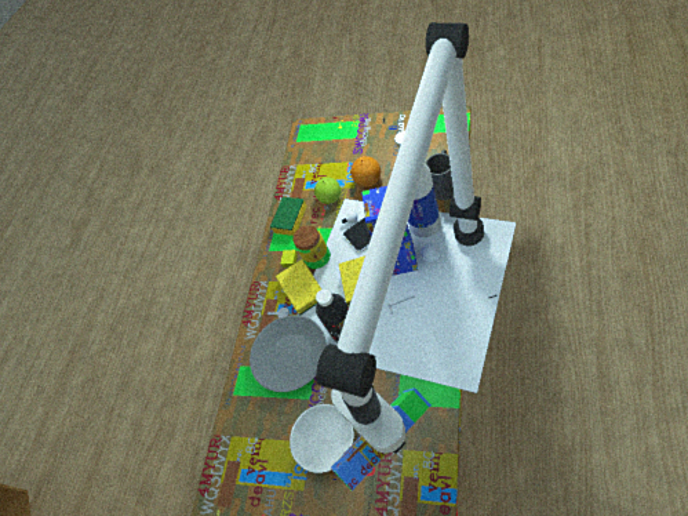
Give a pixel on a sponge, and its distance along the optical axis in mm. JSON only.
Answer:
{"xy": [299, 286], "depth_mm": 1306}

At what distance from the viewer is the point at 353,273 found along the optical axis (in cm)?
127.1

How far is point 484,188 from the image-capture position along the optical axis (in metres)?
2.11

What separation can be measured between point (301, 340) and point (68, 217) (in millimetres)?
1821

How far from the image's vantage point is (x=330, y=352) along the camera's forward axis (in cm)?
68.1

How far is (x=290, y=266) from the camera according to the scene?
52.80 inches

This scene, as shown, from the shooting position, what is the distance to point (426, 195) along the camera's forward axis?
119.2cm

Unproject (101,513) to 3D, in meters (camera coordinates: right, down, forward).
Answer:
(-0.761, 0.802, 1.857)

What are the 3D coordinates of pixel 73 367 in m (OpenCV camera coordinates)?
(-1.004, 0.406, 2.178)

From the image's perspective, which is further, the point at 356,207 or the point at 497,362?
the point at 497,362

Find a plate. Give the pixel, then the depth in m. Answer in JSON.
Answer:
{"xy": [287, 353], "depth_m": 1.251}

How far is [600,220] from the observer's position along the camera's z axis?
1916 millimetres

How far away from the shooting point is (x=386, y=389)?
3.794 ft

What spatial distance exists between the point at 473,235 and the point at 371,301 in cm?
60.8

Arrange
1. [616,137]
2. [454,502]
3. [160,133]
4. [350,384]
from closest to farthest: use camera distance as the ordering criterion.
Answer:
1. [350,384]
2. [454,502]
3. [616,137]
4. [160,133]

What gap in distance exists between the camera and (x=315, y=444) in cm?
113.4

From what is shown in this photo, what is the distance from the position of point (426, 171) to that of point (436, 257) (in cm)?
20.1

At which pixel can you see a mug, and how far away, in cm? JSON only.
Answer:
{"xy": [444, 180], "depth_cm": 129.3}

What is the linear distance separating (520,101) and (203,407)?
168.7cm

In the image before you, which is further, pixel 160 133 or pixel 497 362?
pixel 160 133
